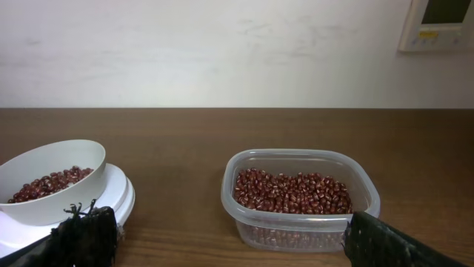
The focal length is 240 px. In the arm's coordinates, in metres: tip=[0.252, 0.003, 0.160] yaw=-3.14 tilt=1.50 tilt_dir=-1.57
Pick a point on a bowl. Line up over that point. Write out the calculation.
Bowl: at (55, 156)
Spot straight below the gripper: below the image
Offset right in the image: about -0.251 m
Offset up in the image: about 0.200 m
Image right, in the arm's axes = (cos(yaw), sin(yaw)) = (cos(-3.14), sin(-3.14)) = (-1.000, -0.002)
Image up, in the arm's axes = (-sin(yaw), cos(yaw)) = (0.002, -1.000)
Move = offset right * image right + offset up * image up = -0.251 * (-1.000, -0.002) + 0.200 * (0.002, -1.000) = (0.251, -0.199) m
Target = tip + move = (0.252, 0.003) + (0.251, -0.199) = (0.503, -0.196) m
Length of the move = sqrt(0.251^2 + (-0.199)^2) = 0.320 m
Lined up before the move (within 0.02 m)? 0.320 >= 0.02, so no
